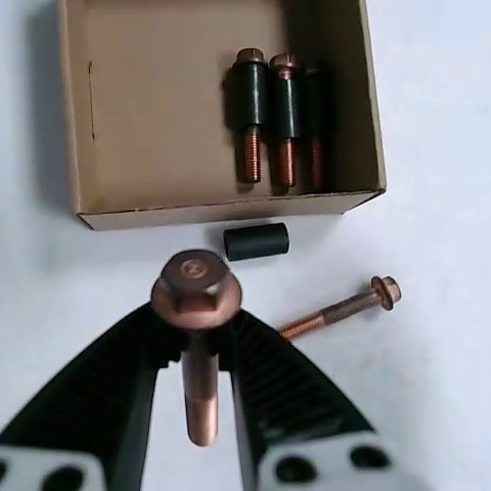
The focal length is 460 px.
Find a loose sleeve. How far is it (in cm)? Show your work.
Position in the image: (257, 243)
Edges: (224, 246), (288, 237)
Span in pixels = sqrt((288 - 224)^2 + (246 - 237)^2) = 65 px
Real span: about 3.9 cm
Distance = focal length * real span / span in pixels = 460 * 3.9 / 65 = 27.6 cm
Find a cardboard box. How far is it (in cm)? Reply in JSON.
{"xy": [158, 101], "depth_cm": 29.4}
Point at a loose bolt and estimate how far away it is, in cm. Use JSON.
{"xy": [342, 306], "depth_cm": 27.9}
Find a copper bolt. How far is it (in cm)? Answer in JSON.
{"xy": [199, 385], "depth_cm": 13.3}
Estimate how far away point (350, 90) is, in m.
0.271
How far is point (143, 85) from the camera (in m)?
0.295
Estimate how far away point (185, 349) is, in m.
0.123
